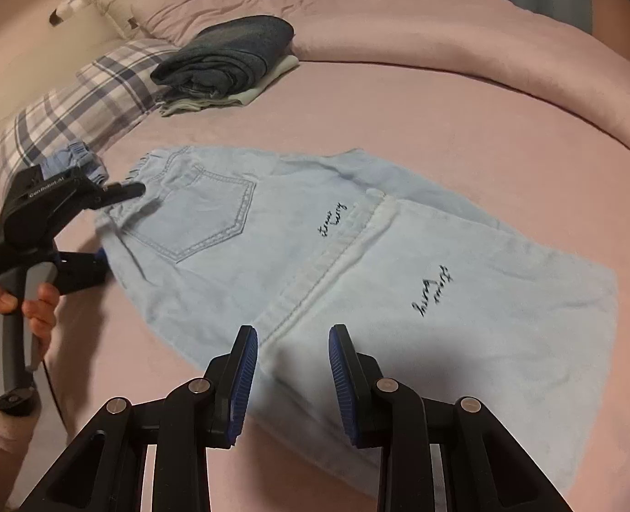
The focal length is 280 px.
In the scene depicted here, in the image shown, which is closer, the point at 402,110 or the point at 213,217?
the point at 213,217

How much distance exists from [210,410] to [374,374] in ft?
0.147

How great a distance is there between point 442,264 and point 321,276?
0.058 meters

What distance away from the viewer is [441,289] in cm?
11.5

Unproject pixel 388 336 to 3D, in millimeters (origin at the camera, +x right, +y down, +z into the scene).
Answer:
(30, 32, 108)

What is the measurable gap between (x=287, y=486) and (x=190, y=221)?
176mm

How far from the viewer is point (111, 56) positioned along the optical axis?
0.405 meters

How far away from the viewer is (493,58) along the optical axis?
0.876 feet

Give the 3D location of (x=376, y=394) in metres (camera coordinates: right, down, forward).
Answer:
(0.016, 0.034, 0.063)

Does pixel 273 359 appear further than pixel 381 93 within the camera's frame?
No

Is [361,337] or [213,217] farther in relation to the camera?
[213,217]

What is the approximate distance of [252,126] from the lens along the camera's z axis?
1.049 ft

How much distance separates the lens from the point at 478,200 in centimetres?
18.6

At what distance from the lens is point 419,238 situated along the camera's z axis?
0.138m

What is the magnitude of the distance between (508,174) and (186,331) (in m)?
0.266

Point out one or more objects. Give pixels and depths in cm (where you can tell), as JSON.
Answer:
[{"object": "pale denim pants", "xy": [342, 267], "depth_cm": 13.2}, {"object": "pink bedsheet", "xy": [457, 130], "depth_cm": 24.1}, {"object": "plaid pillow", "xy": [68, 111]}]

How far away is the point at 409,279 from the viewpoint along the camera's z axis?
0.122 m

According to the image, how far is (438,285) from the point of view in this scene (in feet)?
0.383
